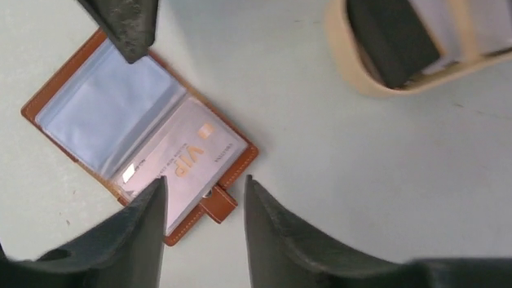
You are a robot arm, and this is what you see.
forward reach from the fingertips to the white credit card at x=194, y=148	85 mm
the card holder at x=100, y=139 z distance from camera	275 mm
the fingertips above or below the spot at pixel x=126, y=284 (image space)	above
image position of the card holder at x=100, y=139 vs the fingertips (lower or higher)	higher
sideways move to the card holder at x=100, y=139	left 83 mm
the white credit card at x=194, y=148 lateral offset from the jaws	left 9 mm
